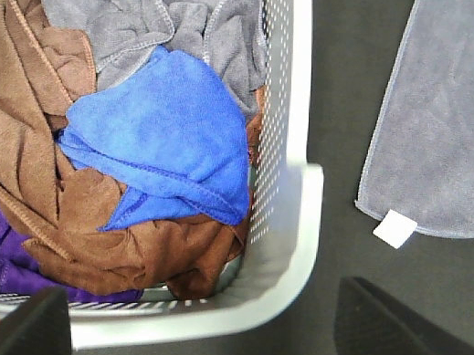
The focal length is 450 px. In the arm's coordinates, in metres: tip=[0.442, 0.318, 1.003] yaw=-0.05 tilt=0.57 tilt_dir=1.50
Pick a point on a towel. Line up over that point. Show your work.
Towel: at (428, 172)
Spot straight below the gripper: (191, 302)
Error right in the picture ≈ 0.220 m
Error up in the picture ≈ 0.114 m
Picture right, in the arm's axes = (cos(yaw), sin(yaw)) = (cos(-0.05), sin(-0.05)) = (0.999, -0.050)
Picture up, in the arm's axes = (-sin(yaw), cos(yaw)) = (0.050, 0.999)
Move = error right * picture right + error up * picture up = 0.220 * (0.999, -0.050) + 0.114 * (0.050, 0.999) = (0.225, 0.103) m
Target = tip + move = (0.442, 0.318) + (0.225, 0.103) = (0.667, 0.421) m
Length of the move = sqrt(0.225^2 + 0.103^2) = 0.247 m
Lined up to begin with (within 0.02 m)? 0.247 >= 0.02, so no
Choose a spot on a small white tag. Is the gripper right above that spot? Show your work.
Small white tag: at (395, 228)
Spot straight below the gripper: (191, 302)
Error right in the picture ≈ 0.183 m
Error up in the picture ≈ 0.061 m
Picture right, in the arm's axes = (cos(yaw), sin(yaw)) = (cos(-0.05), sin(-0.05)) = (0.999, -0.050)
Picture up, in the arm's axes = (-sin(yaw), cos(yaw)) = (0.050, 0.999)
Move = error right * picture right + error up * picture up = 0.183 * (0.999, -0.050) + 0.061 * (0.050, 0.999) = (0.186, 0.052) m
Target = tip + move = (0.442, 0.318) + (0.186, 0.052) = (0.628, 0.370) m
Length of the move = sqrt(0.186^2 + 0.052^2) = 0.193 m
Lined up (within 0.02 m)? 0.193 >= 0.02, so no
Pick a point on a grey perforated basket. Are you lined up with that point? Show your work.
Grey perforated basket: at (279, 255)
Spot straight below the gripper: (191, 302)
Error right in the picture ≈ 0.045 m
Error up in the picture ≈ 0.023 m
Picture right, in the arm's axes = (cos(yaw), sin(yaw)) = (cos(-0.05), sin(-0.05)) = (0.999, -0.050)
Picture up, in the arm's axes = (-sin(yaw), cos(yaw)) = (0.050, 0.999)
Move = error right * picture right + error up * picture up = 0.045 * (0.999, -0.050) + 0.023 * (0.050, 0.999) = (0.046, 0.021) m
Target = tip + move = (0.442, 0.318) + (0.046, 0.021) = (0.488, 0.339) m
Length of the move = sqrt(0.046^2 + 0.021^2) = 0.051 m
Lined up (within 0.02 m)? 0.051 >= 0.02, so no
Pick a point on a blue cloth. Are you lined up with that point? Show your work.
Blue cloth: at (164, 132)
Spot straight below the gripper: (191, 302)
Error right in the picture ≈ -0.020 m
Error up in the picture ≈ 0.126 m
Picture right, in the arm's axes = (cos(yaw), sin(yaw)) = (cos(-0.05), sin(-0.05)) = (0.999, -0.050)
Picture up, in the arm's axes = (-sin(yaw), cos(yaw)) = (0.050, 0.999)
Move = error right * picture right + error up * picture up = -0.020 * (0.999, -0.050) + 0.126 * (0.050, 0.999) = (-0.014, 0.127) m
Target = tip + move = (0.442, 0.318) + (-0.014, 0.127) = (0.428, 0.445) m
Length of the move = sqrt((-0.014)^2 + 0.127^2) = 0.128 m
Lined up (within 0.02 m)? 0.128 >= 0.02, so no
